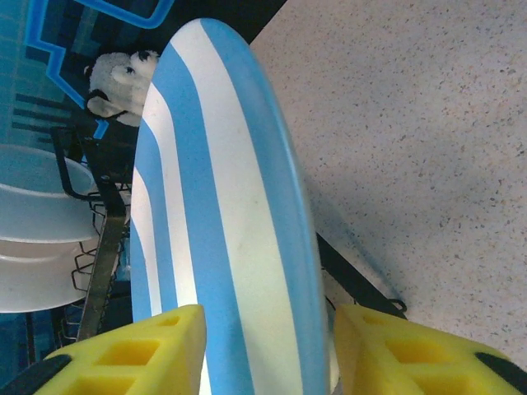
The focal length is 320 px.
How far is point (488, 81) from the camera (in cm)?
28.0
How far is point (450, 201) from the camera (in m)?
0.300
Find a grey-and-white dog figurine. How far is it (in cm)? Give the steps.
Position in the image: (119, 82)
Edge pixels: (105, 118), (125, 52)
Apparent size = sqrt((125 - 105)^2 + (118 - 52)^2) = 69 px
True size: about 10.5 cm
Distance from the camera = focal length * true size / apparent size = 320 * 10.5 / 69 = 48.7 cm
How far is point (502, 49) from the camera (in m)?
0.274
